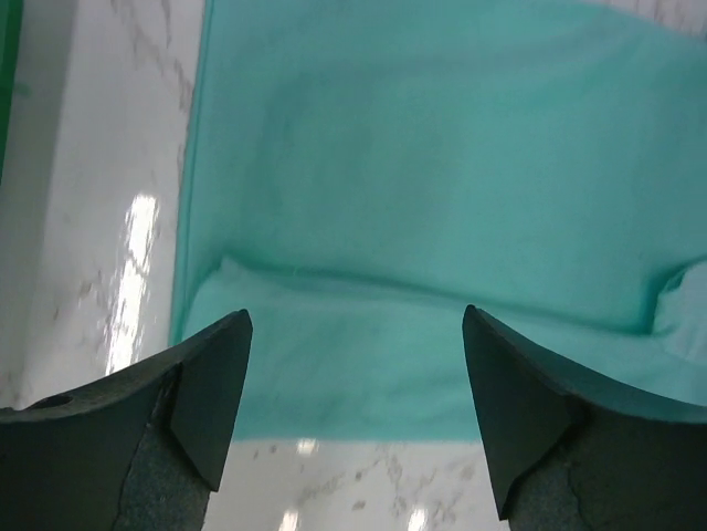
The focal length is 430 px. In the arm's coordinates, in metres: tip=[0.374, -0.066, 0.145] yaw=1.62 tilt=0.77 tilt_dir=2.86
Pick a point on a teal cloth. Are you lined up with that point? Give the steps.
Teal cloth: at (401, 163)
Where the gripper would land, going straight down: (293, 265)
Error right in the image ~ 0.071 m
Error up in the image ~ 0.065 m
Image right, in the arm's axes = (cos(yaw), sin(yaw)) = (cos(1.62), sin(1.62)) = (-0.049, 0.999)
Image up, in the arm's axes = (-sin(yaw), cos(yaw)) = (-0.999, -0.049)
Move = error right * image right + error up * image up = 0.071 * (-0.049, 0.999) + 0.065 * (-0.999, -0.049) = (-0.068, 0.068) m
New position = tip + move = (0.374, -0.066) + (-0.068, 0.068) = (0.306, 0.002) m
Length of the move = sqrt((-0.068)**2 + 0.068**2) = 0.096 m
Lined up (within 0.02 m)? 0.096 >= 0.02, so no
